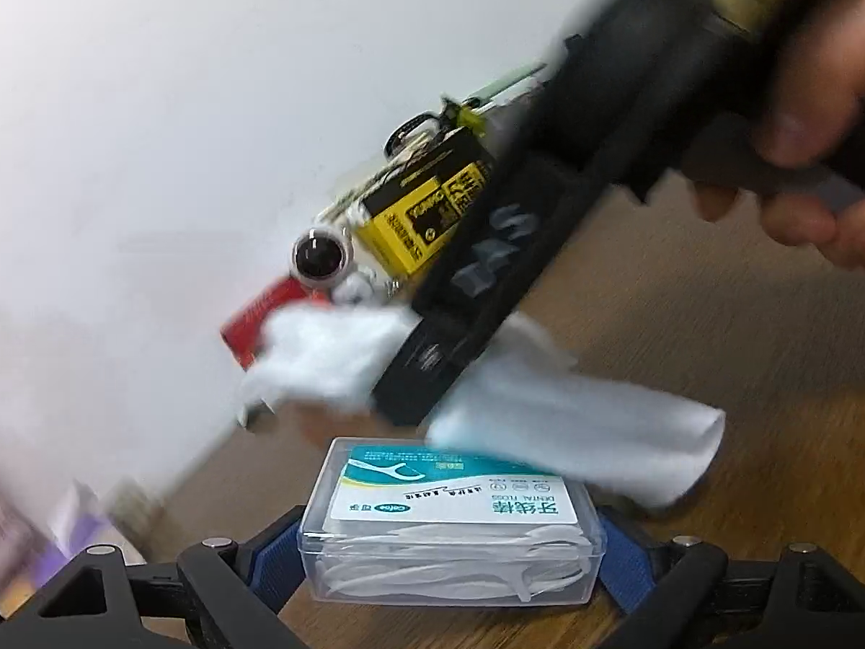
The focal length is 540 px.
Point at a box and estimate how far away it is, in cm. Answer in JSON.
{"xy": [412, 523], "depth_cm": 12.4}
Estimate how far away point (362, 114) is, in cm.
67.0
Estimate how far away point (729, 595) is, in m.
0.09
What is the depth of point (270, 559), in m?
0.12
